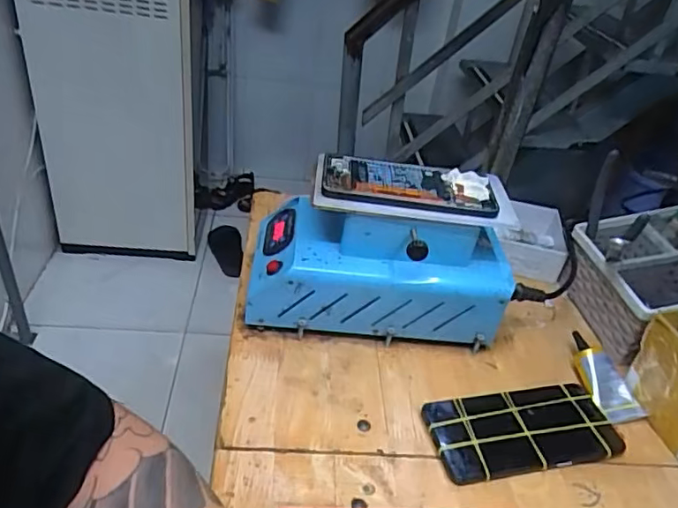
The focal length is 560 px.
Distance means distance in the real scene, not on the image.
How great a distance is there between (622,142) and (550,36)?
50.10 inches

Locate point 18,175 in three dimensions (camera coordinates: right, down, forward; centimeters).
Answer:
(-95.1, -23.2, 164.8)

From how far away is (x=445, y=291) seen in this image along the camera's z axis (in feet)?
1.682

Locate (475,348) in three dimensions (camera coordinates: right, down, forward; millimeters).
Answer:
(136, 95, 554)

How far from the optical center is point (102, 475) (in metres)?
0.322

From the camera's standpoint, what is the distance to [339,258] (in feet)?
1.688

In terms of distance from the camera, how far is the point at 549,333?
59.3 centimetres

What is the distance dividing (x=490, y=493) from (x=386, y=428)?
95mm

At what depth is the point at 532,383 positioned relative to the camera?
1.703 ft

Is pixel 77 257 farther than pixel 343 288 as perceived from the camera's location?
Yes

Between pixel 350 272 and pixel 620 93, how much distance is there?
1186 mm

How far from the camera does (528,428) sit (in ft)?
1.572

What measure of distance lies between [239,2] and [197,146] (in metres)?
0.656

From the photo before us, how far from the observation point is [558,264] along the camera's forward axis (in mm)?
652

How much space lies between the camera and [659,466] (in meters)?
0.471

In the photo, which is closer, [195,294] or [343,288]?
[343,288]

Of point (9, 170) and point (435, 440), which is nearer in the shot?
point (435, 440)

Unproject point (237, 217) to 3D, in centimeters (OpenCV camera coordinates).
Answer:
(-40.1, -14.5, 220.4)

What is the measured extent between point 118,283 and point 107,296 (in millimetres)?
56

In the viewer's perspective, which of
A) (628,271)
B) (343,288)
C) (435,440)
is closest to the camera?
(435,440)

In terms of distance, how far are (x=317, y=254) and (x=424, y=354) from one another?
147 millimetres

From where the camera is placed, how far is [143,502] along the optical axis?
31.4 centimetres

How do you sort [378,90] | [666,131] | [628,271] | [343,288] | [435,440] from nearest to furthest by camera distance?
[435,440] < [343,288] < [628,271] < [378,90] < [666,131]
